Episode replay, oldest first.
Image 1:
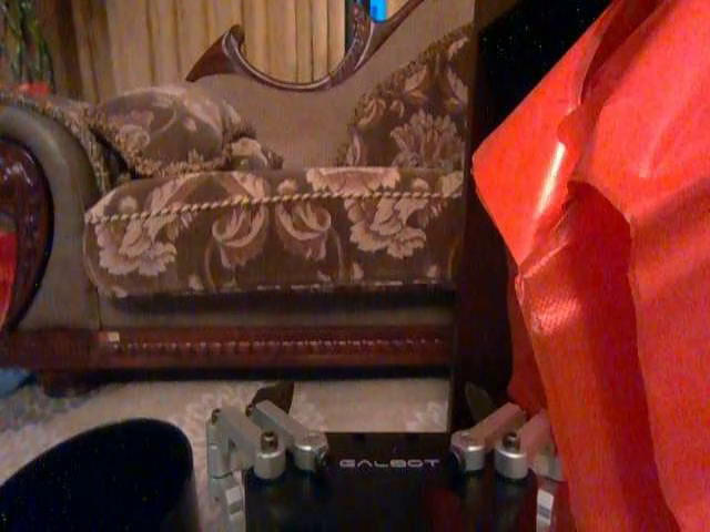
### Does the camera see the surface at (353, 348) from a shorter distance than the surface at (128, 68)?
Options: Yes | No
Yes

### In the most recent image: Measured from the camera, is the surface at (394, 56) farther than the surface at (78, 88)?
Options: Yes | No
No

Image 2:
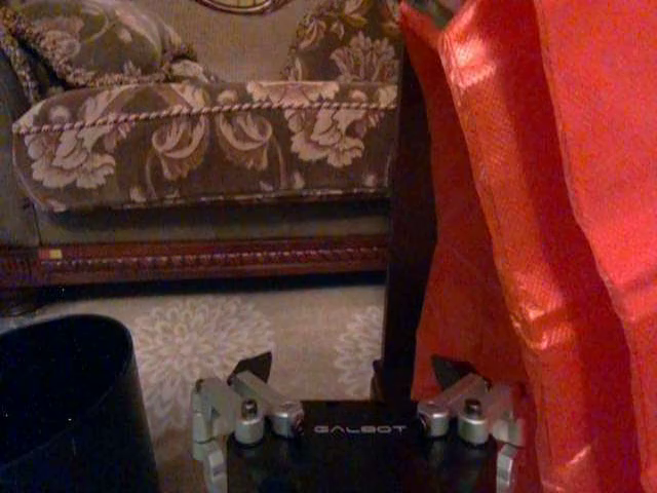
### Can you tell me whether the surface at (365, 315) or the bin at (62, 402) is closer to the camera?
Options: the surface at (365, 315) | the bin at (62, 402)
the bin at (62, 402)

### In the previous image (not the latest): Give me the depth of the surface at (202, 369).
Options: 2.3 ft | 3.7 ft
3.7 ft

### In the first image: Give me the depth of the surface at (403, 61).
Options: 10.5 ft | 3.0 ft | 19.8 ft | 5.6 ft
5.6 ft

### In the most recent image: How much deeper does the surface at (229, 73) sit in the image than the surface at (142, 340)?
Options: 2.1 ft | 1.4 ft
2.1 ft

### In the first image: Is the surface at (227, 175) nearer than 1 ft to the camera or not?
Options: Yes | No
No

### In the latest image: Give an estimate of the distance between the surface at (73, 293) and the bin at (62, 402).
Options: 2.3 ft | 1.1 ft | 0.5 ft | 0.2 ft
2.3 ft

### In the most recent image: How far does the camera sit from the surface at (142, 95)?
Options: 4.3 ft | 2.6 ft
2.6 ft

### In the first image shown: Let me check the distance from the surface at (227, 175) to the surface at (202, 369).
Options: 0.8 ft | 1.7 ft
1.7 ft

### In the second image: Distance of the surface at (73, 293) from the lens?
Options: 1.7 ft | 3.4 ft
3.4 ft

